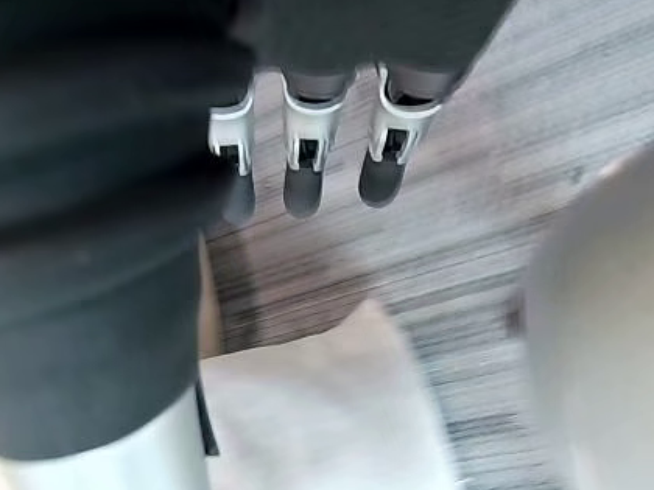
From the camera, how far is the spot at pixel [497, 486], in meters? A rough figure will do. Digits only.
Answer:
0.53
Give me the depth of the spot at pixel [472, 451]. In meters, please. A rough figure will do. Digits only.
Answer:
0.54
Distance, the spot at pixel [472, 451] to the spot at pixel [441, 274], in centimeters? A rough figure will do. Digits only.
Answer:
20
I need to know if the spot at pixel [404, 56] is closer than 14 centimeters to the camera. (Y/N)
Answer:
Y.
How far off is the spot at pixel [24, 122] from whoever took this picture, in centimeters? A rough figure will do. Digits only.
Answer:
4
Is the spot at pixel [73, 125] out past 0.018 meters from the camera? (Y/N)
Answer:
Y.
